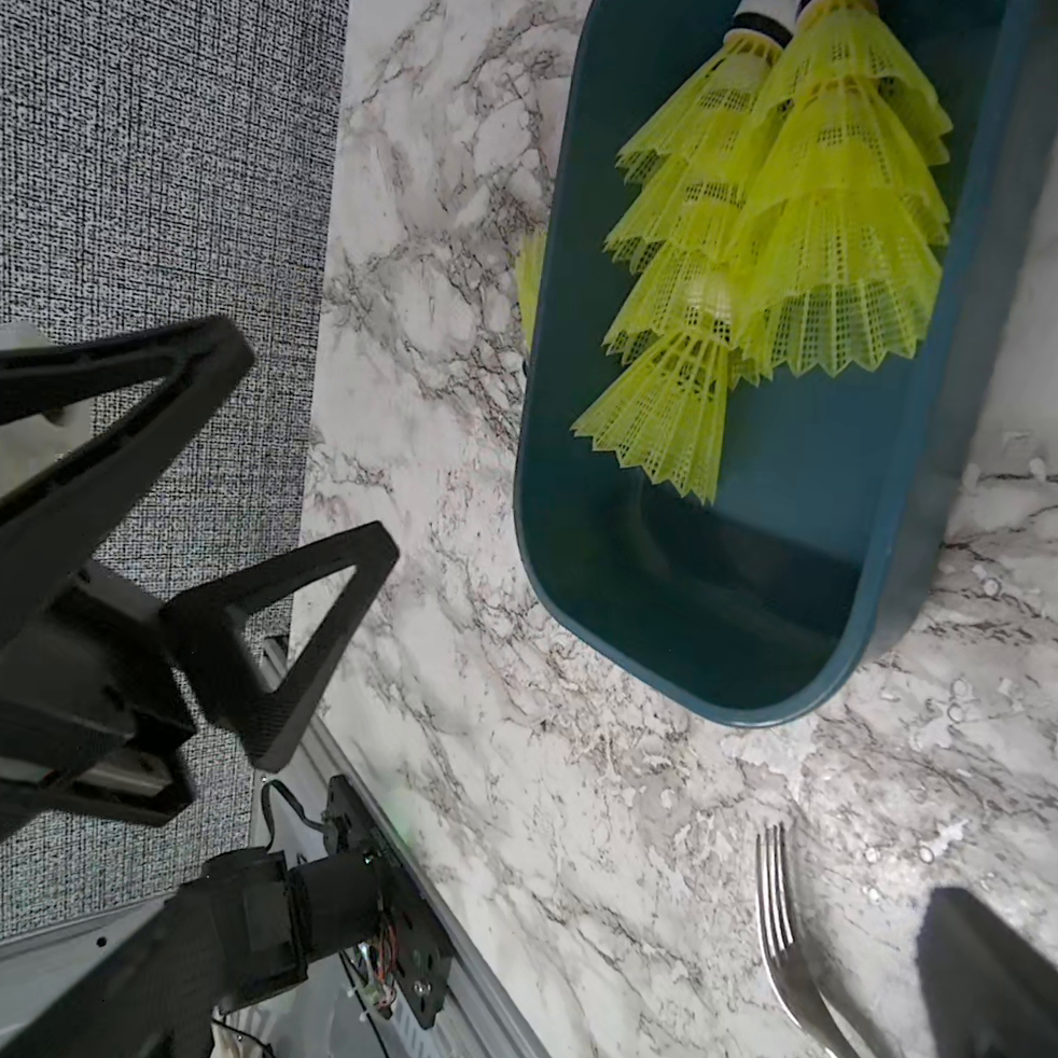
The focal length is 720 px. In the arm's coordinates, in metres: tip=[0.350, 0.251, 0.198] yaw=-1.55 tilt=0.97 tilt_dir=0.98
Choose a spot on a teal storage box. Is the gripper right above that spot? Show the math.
Teal storage box: pixel (736, 599)
Spot straight below the gripper: (1052, 734)
Gap right in the picture ≈ -0.111 m
Gap up in the picture ≈ 0.032 m
Picture right, in the arm's axes = (cos(yaw), sin(yaw)) = (cos(-1.55), sin(-1.55)) = (0.021, -1.000)
Picture up, in the arm's axes = (-sin(yaw), cos(yaw)) = (1.000, 0.021)
Move = gap right · picture right + gap up · picture up = -0.111 · (0.021, -1.000) + 0.032 · (1.000, 0.021) = (0.030, 0.112) m
Target = tip + move = (0.350, 0.251) + (0.030, 0.112) = (0.380, 0.363) m
Length of the move = √(0.030² + 0.112²) = 0.116 m
Lined up (within 0.02 m)? 0.116 ≥ 0.02, so no
